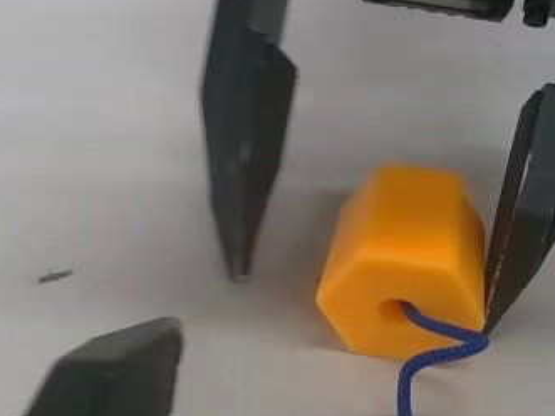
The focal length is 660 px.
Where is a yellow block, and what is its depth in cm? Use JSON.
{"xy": [408, 242], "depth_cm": 12.4}
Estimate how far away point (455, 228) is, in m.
0.127
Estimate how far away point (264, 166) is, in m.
0.143
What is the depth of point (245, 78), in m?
0.135
